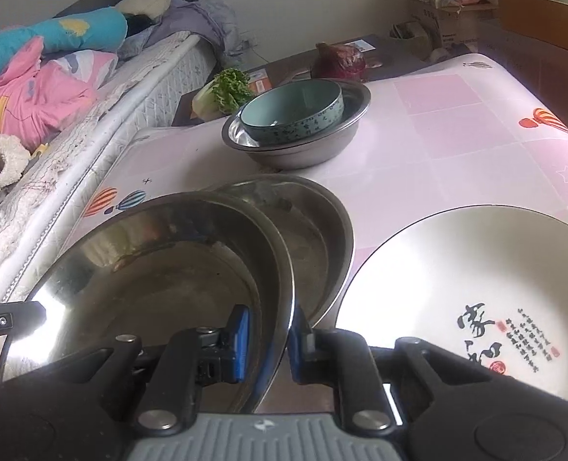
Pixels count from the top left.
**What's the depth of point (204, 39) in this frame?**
About 150.3 centimetres

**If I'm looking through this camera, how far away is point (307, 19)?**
About 164.1 centimetres

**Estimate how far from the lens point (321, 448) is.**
About 5.0 centimetres

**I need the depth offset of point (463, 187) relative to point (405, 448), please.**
About 24.2 centimetres

